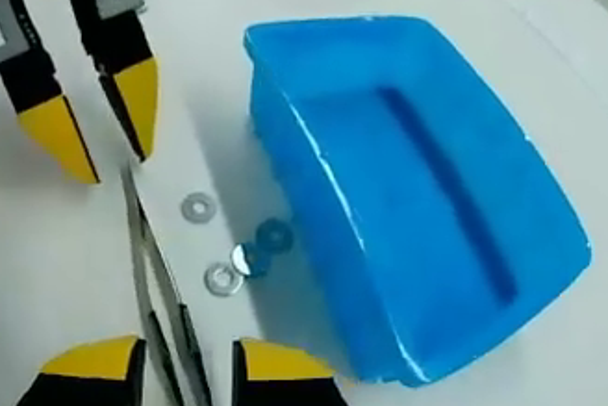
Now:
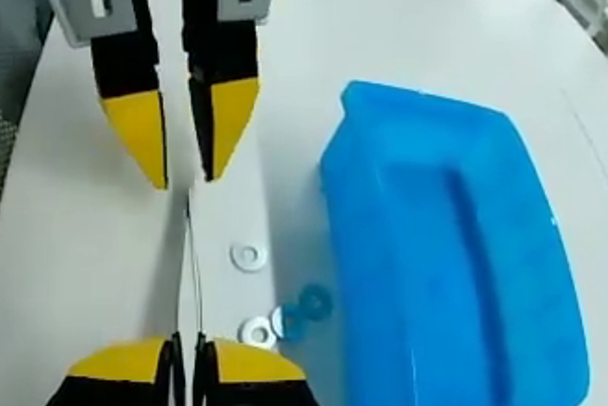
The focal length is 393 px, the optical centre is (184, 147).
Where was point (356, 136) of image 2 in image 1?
[272, 76]
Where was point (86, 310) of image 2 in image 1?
[64, 296]
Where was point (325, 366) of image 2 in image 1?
[298, 294]
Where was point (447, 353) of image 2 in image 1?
[429, 255]
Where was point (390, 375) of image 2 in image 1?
[355, 279]
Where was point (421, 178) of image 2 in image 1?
[357, 103]
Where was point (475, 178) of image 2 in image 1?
[411, 87]
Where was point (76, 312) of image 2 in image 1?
[56, 299]
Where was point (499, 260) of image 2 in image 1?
[458, 155]
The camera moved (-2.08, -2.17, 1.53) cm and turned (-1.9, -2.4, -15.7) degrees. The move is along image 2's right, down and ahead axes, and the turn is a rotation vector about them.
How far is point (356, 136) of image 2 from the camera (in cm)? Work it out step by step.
Match in image 1: (272, 76)
Lens distortion: too large to triangulate
Depth ≈ 15.5 cm
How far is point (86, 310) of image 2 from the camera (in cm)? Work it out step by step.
Match in image 1: (64, 296)
Lens distortion: too large to triangulate
Depth ≈ 14.4 cm
